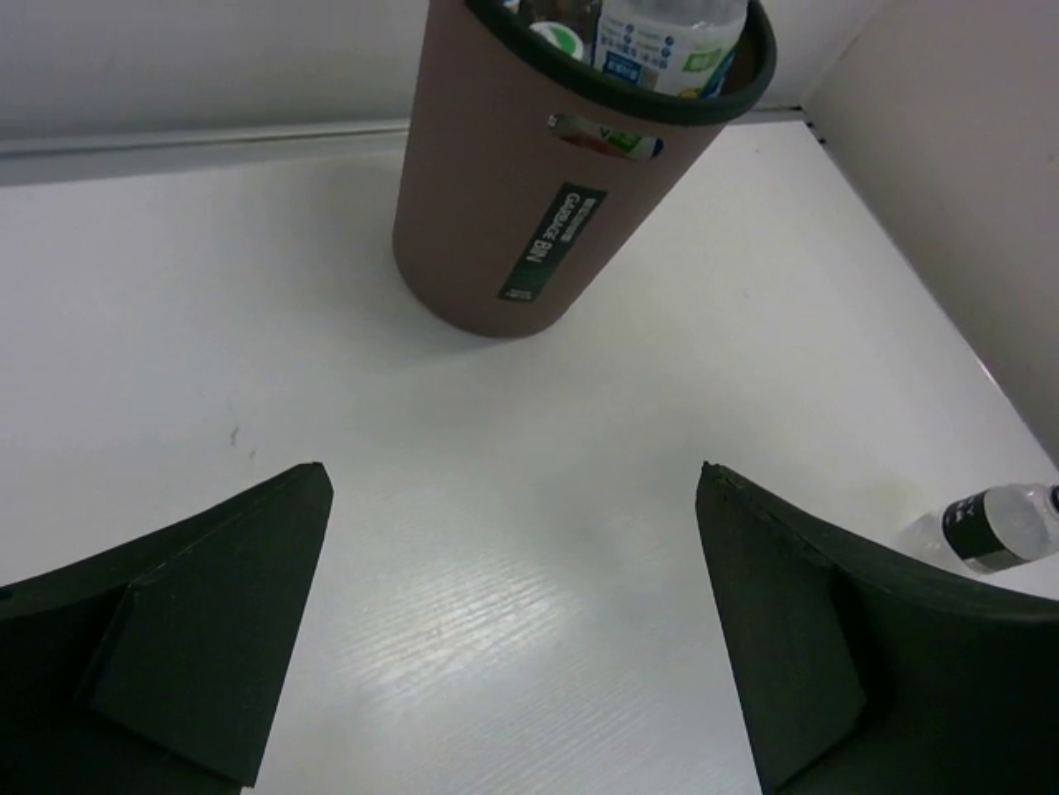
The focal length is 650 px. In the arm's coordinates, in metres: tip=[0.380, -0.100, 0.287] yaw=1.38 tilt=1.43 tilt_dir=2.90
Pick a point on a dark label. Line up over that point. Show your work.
Dark label: at (575, 206)
Spot straight below the gripper: (371, 668)
Error right in the image: about 0.070 m
Error up in the image: about 0.228 m
Image right, in the arm's axes = (cos(yaw), sin(yaw)) = (cos(1.38), sin(1.38)) = (0.190, 0.982)
Image up, in the arm's axes = (-sin(yaw), cos(yaw)) = (-0.982, 0.190)
Move = error right * image right + error up * image up = 0.070 * (0.190, 0.982) + 0.228 * (-0.982, 0.190) = (-0.211, 0.112) m
New position = tip + move = (0.380, -0.100) + (-0.211, 0.112) = (0.169, 0.012) m
Length of the move = sqrt((-0.211)^2 + 0.112^2) = 0.239 m
Lined up to begin with (within 0.02 m)? 0.239 >= 0.02, so no
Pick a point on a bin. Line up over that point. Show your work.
Bin: at (513, 214)
Spot straight below the gripper: (371, 668)
Error right in the image: about 0.038 m
Error up in the image: about 0.230 m
Image right, in the arm's axes = (cos(yaw), sin(yaw)) = (cos(1.38), sin(1.38)) = (0.190, 0.982)
Image up, in the arm's axes = (-sin(yaw), cos(yaw)) = (-0.982, 0.190)
Move = error right * image right + error up * image up = 0.038 * (0.190, 0.982) + 0.230 * (-0.982, 0.190) = (-0.219, 0.081) m
New position = tip + move = (0.380, -0.100) + (-0.219, 0.081) = (0.161, -0.019) m
Length of the move = sqrt((-0.219)^2 + 0.081^2) = 0.233 m
Lined up to begin with (within 0.02 m)? 0.233 >= 0.02, so no
